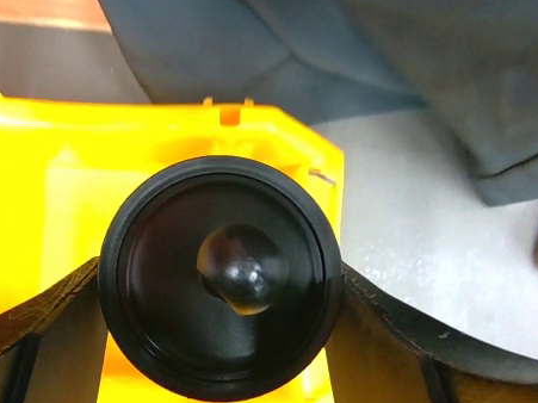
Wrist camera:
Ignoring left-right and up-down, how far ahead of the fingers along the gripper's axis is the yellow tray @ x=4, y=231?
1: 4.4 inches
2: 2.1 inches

2: 2.1 inches

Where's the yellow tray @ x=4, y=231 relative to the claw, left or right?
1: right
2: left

2: left

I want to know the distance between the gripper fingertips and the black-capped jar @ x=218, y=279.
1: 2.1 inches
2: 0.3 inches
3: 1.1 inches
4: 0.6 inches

1: 2.1 inches

